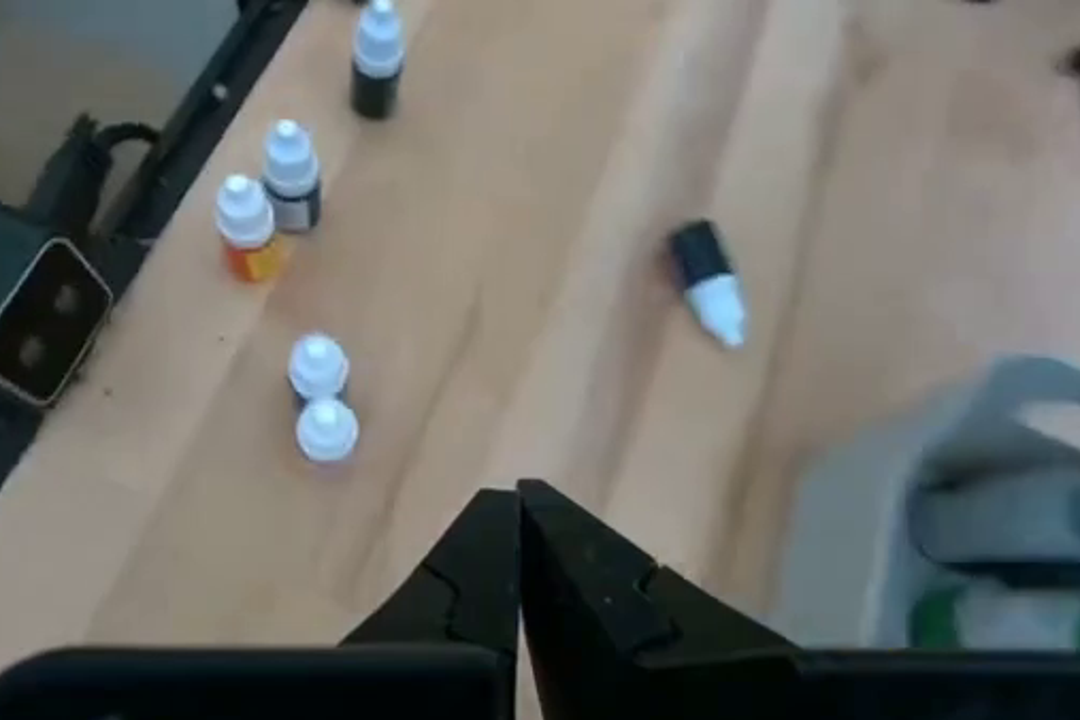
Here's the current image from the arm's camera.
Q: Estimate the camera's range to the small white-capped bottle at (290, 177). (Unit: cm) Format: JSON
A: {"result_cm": 21.9}
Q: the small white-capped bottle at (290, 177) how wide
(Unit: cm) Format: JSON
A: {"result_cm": 1.7}
